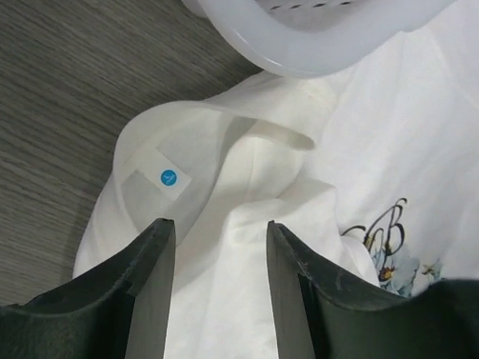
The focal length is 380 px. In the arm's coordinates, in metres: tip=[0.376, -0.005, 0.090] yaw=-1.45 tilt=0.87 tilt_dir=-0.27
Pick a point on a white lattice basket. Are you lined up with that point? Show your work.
White lattice basket: at (305, 15)
Where the gripper would land if lowered vertically: (171, 206)
Gap right in the picture ≈ 0.027 m
Gap up in the picture ≈ 0.081 m
Picture right, in the arm's axes = (cos(yaw), sin(yaw)) = (cos(-1.45), sin(-1.45)) = (0.121, -0.993)
Picture up, in the arm's axes = (-sin(yaw), cos(yaw)) = (0.993, 0.121)
Move = gap right × picture right + gap up × picture up = 0.027 × (0.121, -0.993) + 0.081 × (0.993, 0.121) = (0.084, -0.017) m
New position = tip + move = (0.376, -0.005) + (0.084, -0.017) = (0.460, -0.022) m
Distance to move = √(0.084² + (-0.017)²) = 0.086 m
Lined up (within 0.02 m)? 0.086 ≥ 0.02, so no
